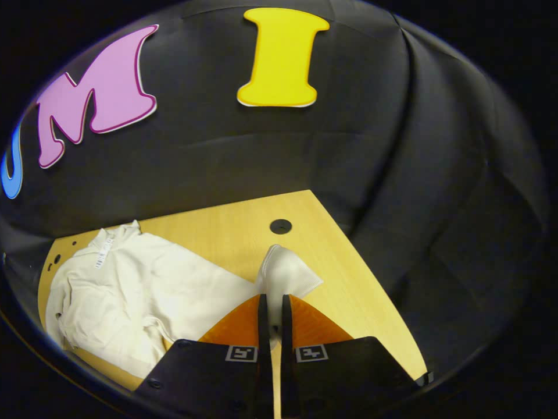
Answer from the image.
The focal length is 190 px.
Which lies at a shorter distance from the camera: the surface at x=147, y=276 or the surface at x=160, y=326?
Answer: That would be the surface at x=160, y=326.
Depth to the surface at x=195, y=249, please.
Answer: About 38.9 cm from the camera.
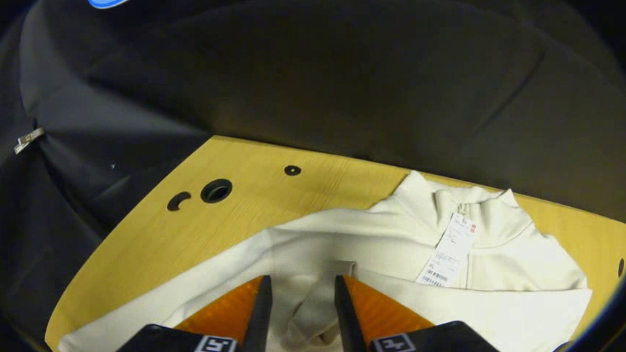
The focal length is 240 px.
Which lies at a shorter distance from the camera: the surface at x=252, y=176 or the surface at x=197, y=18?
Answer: That would be the surface at x=197, y=18.
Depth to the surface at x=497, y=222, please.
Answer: About 23.0 cm from the camera.
